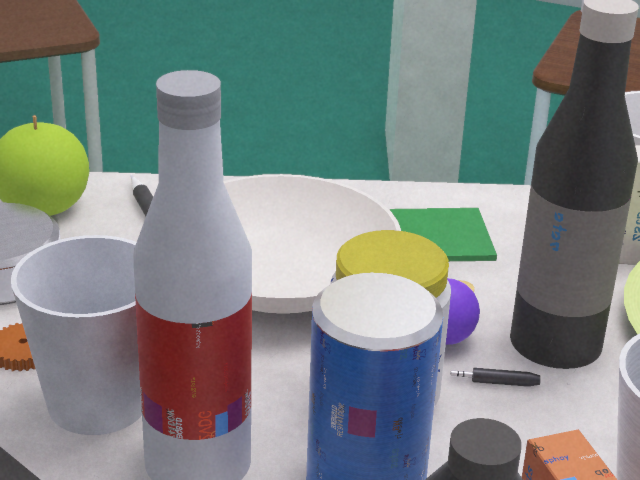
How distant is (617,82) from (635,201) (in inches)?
7.29

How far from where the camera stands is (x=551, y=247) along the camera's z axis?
2.415ft

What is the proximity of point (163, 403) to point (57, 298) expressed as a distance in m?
0.122

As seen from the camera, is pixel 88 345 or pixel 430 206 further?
pixel 430 206

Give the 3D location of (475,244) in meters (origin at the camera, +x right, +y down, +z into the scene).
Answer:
(0.113, 0.003, 0.892)

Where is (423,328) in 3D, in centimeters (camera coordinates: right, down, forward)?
(5.1, 4.3, 59.8)

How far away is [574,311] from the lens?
2.469 feet

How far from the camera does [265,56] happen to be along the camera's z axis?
356.4 cm

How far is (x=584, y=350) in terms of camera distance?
2.530 feet

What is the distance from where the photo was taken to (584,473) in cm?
58.4

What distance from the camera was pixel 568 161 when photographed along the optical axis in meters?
0.707

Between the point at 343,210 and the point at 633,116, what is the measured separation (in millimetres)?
241

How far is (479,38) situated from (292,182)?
9.640ft

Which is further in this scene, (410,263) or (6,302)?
(6,302)

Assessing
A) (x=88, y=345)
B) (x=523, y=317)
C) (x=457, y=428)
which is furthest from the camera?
(x=523, y=317)

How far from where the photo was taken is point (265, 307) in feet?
2.556

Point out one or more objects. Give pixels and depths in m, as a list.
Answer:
- cup (83,345): 0.662 m
- can (372,379): 0.598 m

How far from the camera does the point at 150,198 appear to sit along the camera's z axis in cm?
92.0
